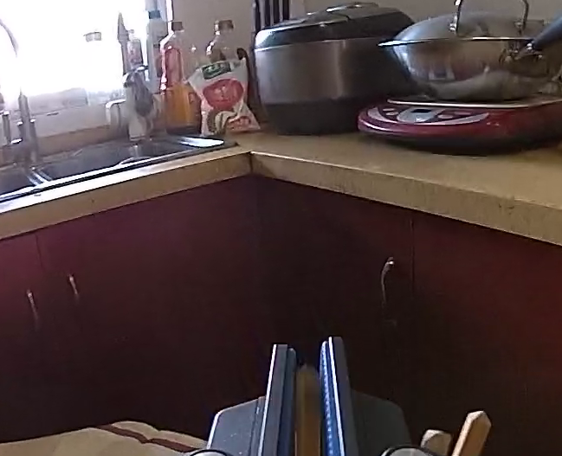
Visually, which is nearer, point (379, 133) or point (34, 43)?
point (379, 133)

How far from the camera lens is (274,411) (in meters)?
0.099

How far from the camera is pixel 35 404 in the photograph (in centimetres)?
75.6

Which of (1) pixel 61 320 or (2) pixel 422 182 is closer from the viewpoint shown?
(2) pixel 422 182

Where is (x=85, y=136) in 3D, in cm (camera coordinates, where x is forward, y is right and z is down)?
(126.9, -49.7, -23.2)

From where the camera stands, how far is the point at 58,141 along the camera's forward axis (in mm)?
1233

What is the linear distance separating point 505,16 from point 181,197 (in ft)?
1.880

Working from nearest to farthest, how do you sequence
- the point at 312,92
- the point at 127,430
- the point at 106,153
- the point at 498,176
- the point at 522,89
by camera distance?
the point at 127,430, the point at 498,176, the point at 522,89, the point at 312,92, the point at 106,153

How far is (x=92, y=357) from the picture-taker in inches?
31.64

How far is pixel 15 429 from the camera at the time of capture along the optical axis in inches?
29.10

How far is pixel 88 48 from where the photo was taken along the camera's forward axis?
4.366 ft

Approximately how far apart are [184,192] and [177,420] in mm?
416

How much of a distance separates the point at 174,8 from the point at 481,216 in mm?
1151

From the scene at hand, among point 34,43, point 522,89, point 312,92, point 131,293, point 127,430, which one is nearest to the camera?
point 127,430

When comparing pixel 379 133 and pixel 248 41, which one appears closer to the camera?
pixel 379 133

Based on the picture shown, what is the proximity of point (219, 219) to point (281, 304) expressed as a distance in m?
0.198

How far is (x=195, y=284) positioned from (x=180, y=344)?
0.111 metres

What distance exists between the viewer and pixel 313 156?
2.645 feet

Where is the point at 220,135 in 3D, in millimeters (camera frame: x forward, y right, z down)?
(1119, -130, -197)

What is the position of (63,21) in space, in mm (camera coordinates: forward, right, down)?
(1284, -596, -562)

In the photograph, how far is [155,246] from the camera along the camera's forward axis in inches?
33.00

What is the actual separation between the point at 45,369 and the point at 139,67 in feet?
2.590

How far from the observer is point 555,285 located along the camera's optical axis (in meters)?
0.471
